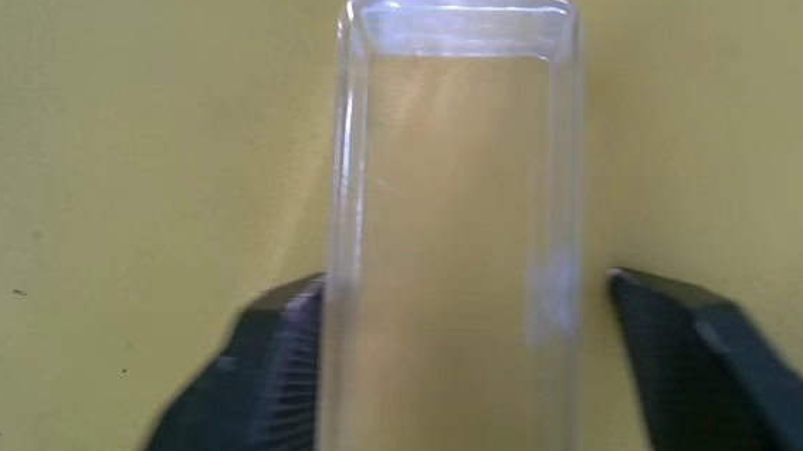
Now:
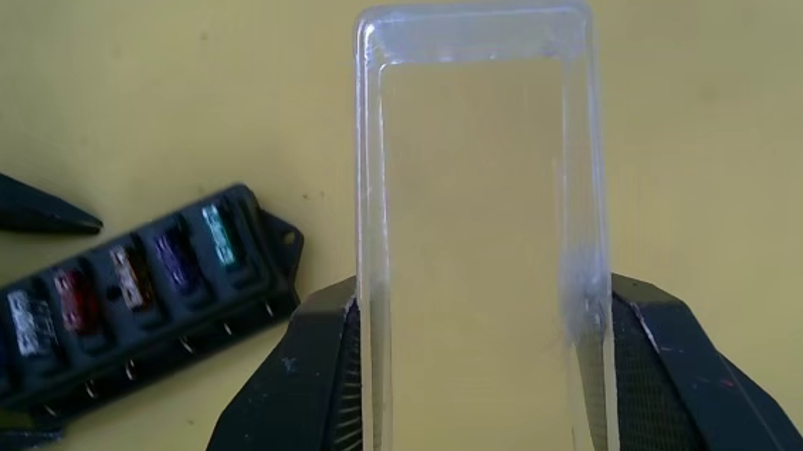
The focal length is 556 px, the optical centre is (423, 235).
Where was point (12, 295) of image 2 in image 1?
out of view
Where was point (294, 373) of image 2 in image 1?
on the gripper
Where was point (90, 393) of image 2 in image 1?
out of view
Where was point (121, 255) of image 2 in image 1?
out of view
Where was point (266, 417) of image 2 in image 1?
on the gripper
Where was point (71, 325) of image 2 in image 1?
out of view
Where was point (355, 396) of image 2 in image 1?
on the gripper
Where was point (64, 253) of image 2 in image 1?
out of view
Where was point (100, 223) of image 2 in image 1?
out of view
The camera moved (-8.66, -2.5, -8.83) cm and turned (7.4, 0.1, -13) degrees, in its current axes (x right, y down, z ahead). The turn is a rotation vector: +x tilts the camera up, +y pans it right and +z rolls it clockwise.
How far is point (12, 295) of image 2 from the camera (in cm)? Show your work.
In image 1: out of view, so can't triangulate
Depth ≈ 16.3 cm
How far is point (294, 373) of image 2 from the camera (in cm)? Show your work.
In image 1: it moves with the camera, so can't triangulate
Depth ≈ 6.7 cm
